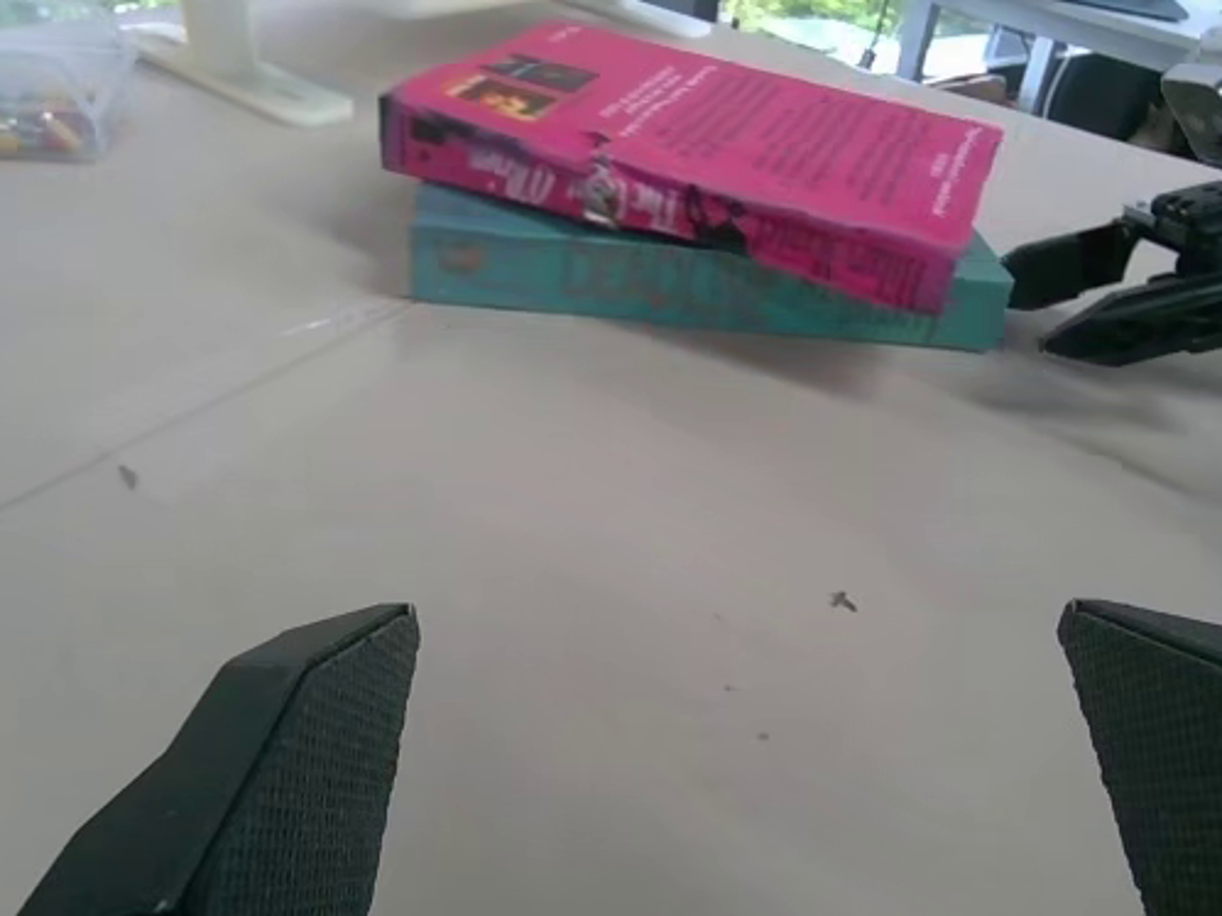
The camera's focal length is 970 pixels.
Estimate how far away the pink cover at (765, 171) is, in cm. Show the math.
Physical size: about 22.5 cm
Opposite edges: (408, 83), (971, 223)
Size in pixels = sqrt((971 - 408)^2 + (223 - 83)^2) = 580 px
Depth = focal length * physical size / size in pixels = 970 * 22.5 / 580 = 37.6 cm
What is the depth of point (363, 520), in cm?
26.2
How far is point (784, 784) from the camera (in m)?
0.217
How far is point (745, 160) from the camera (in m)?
0.366
